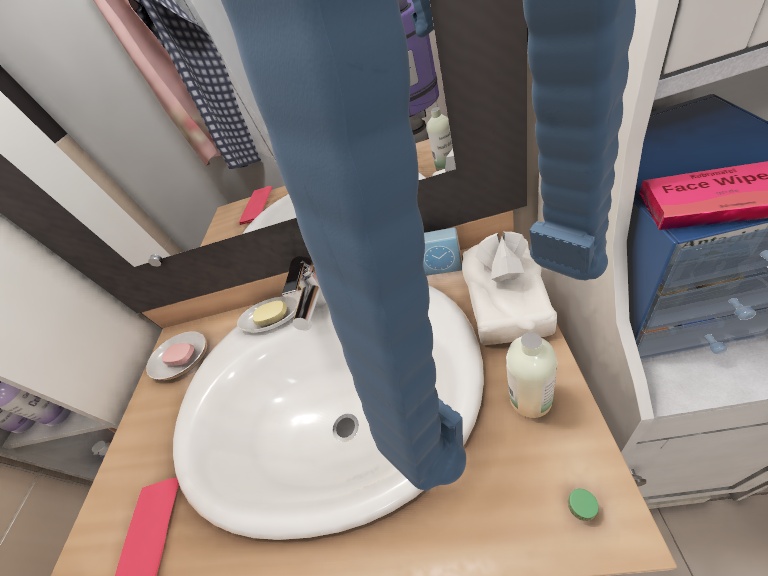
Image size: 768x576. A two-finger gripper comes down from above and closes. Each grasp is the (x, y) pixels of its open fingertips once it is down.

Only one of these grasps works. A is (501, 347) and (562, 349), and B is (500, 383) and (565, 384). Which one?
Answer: A

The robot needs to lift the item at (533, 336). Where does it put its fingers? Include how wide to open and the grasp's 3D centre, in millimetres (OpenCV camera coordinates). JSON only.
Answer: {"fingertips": [[494, 362], [572, 355]], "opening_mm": 82, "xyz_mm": [166, 80, 391]}

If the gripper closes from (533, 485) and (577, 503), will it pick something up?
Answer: No

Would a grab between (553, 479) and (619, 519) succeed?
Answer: Yes

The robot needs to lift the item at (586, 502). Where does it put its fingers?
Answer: [[560, 489], [605, 524]]

